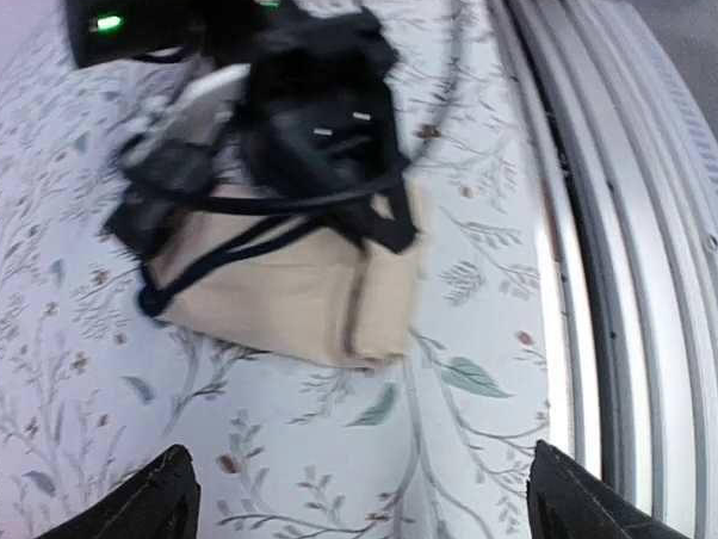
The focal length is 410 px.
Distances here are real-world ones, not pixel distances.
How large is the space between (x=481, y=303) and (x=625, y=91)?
0.693ft

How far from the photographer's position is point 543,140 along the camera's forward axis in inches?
9.11

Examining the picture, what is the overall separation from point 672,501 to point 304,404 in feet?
0.633

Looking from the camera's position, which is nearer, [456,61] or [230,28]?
[230,28]

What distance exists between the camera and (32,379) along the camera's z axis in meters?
0.206

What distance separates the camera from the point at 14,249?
25.6 cm

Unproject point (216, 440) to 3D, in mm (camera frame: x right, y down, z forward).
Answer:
(-71, 85, 181)

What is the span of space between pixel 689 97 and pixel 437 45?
215mm

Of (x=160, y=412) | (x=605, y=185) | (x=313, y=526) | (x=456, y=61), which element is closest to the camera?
(x=313, y=526)

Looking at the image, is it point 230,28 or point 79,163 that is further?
point 79,163

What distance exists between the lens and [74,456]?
0.600 feet

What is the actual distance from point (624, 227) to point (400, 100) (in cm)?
16.5

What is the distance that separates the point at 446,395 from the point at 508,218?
10.0 cm

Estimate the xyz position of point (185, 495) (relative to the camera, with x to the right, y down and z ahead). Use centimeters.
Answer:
(-4.4, 5.7, 8.5)

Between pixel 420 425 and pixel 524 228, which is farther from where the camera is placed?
pixel 524 228

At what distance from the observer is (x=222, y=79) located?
154mm

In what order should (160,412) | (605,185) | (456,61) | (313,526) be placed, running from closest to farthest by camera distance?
(313,526) → (160,412) → (605,185) → (456,61)

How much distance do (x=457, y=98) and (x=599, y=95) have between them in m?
0.110

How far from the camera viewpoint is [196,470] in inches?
6.91

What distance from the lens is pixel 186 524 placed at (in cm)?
8.3

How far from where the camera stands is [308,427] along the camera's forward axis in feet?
0.589

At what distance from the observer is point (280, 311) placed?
0.644 feet

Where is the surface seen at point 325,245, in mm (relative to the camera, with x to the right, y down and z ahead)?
(-17, -12, 204)
